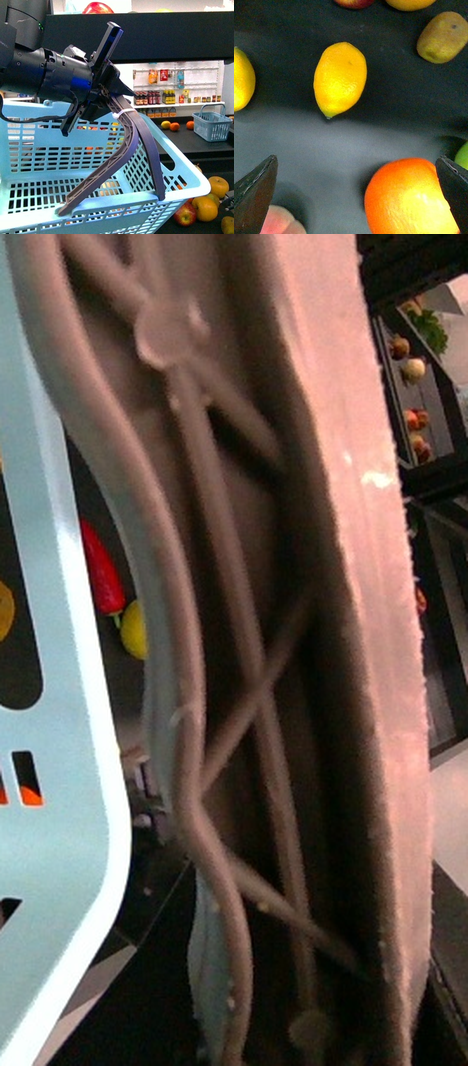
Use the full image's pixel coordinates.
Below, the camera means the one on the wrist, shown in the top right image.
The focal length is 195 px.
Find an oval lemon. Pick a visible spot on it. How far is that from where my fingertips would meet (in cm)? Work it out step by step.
Where the fingertips would meet: pixel (354, 163), depth ≈ 10.0 cm
Oval lemon: pixel (340, 78), depth ≈ 20.5 cm
Ahead = object depth - fingertip depth = 20.5 - 10.0 = 10.5 cm
Right of the fingertips ≈ -0.7 cm
Down from the fingertips ≈ -6.5 cm
Straight-line distance = √(ahead² + right² + down²) = √(10.5² + (-0.7)² + (-6.5)²) = 12.4 cm
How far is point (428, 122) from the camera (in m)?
0.261
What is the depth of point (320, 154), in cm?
24.7
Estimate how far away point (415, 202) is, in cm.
16.3
